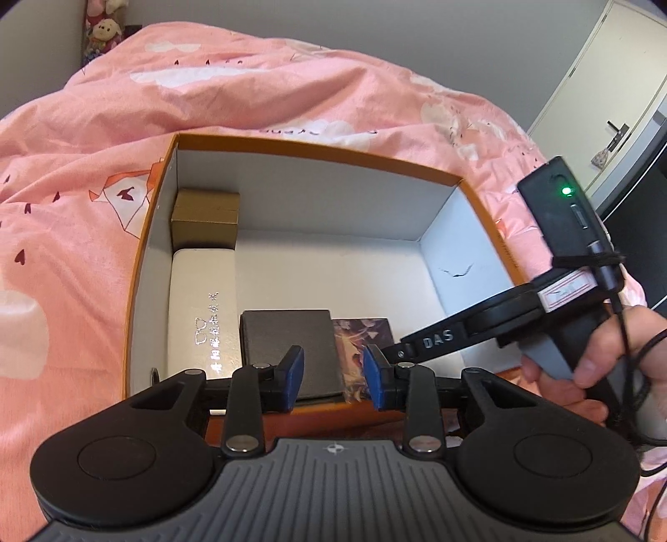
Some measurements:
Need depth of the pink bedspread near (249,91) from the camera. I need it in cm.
About 36.5 cm from the camera.

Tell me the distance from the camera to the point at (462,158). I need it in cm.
59.3 cm.

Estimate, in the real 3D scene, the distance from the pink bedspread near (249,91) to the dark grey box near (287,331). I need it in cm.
Roughly 33.5 cm.

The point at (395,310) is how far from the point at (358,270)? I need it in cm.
5.9 cm

